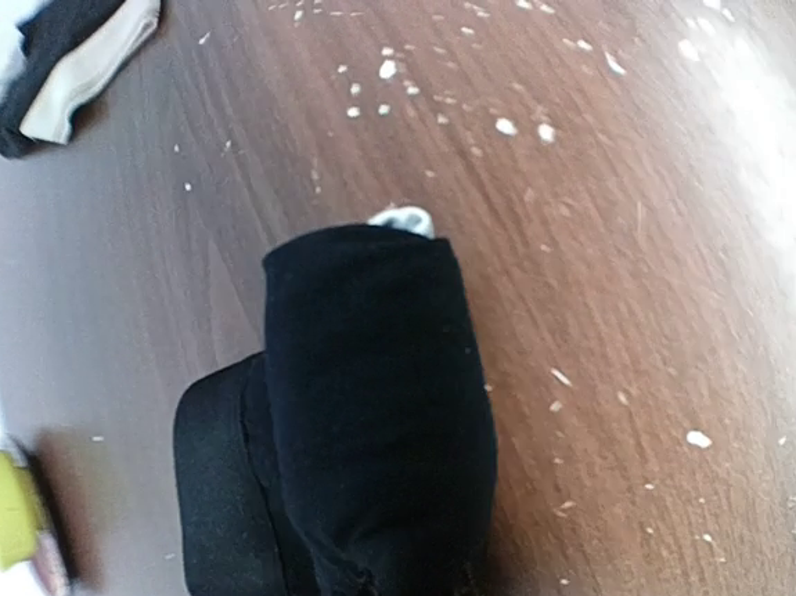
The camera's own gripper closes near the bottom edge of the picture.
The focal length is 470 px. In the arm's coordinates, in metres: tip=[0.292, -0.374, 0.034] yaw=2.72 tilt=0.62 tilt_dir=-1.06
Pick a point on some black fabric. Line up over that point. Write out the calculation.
Black fabric: pixel (61, 24)
Where the gripper would land: (461, 543)
Gap right in the picture ≈ -0.307 m
Gap up in the picture ≈ 0.284 m
Picture right, in the arm's axes = (cos(yaw), sin(yaw)) = (cos(2.72), sin(2.72)) = (-0.912, 0.409)
Picture up, in the arm's axes = (-sin(yaw), cos(yaw)) = (-0.409, -0.912)
Move = gap right × picture right + gap up × picture up = -0.307 × (-0.912, 0.409) + 0.284 × (-0.409, -0.912) = (0.164, -0.385) m
Target = tip + move = (0.292, -0.374) + (0.164, -0.385) = (0.456, -0.759) m
Length of the move = √(0.164² + (-0.385)²) = 0.418 m
Already lined up (within 0.02 m)? 0.418 ≥ 0.02, so no
